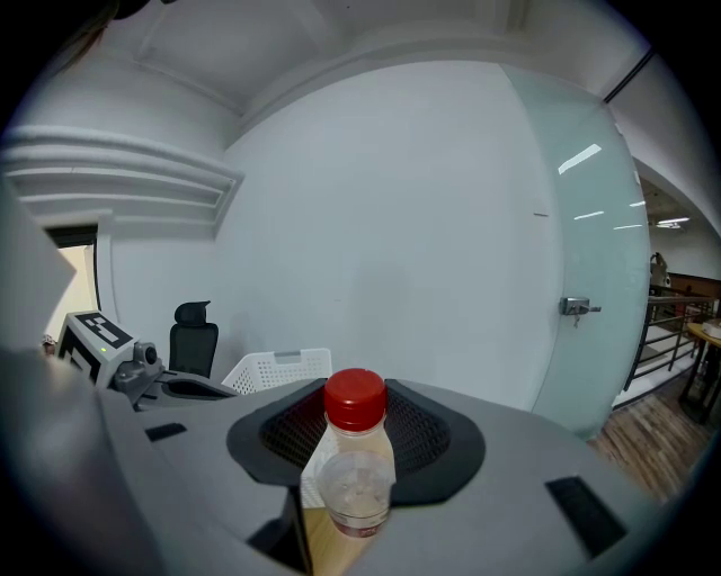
pixel 260,365 range from camera (cm): 45.2
distance from camera to pixel 248,320 (cm): 121.4
measured depth of pixel 239,304 (cm): 122.5
true distance pixel 248,320 to pixel 510,327 (cm): 170.2
